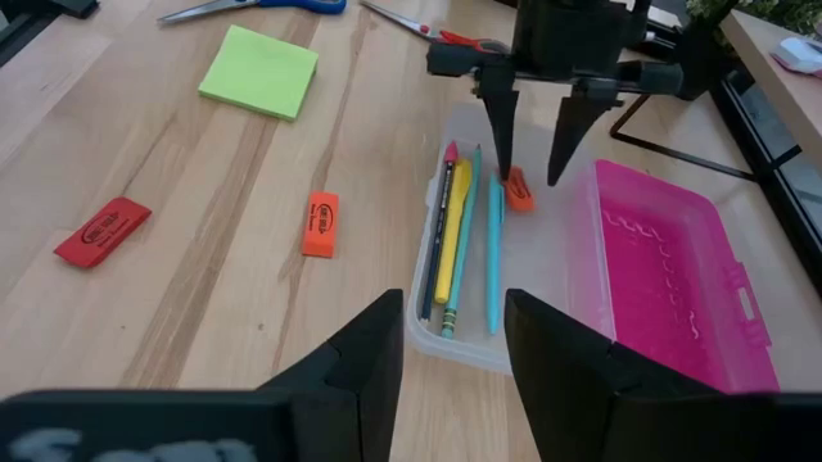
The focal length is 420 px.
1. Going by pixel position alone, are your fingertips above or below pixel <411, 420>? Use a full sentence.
In the shot, the fingertips are above pixel <411, 420>.
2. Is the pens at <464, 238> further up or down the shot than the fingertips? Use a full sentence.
The pens at <464, 238> is further up in the shot.
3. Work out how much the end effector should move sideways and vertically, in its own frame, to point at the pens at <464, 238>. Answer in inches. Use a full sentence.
To center the pens at <464, 238> on the tool axis, the gripper moves 1.1 in to the right and 2.3 in down.
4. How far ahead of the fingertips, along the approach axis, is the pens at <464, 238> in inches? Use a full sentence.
In the pointing direction, the distance still to close between the jaws and the pens at <464, 238> is 7.7 in.
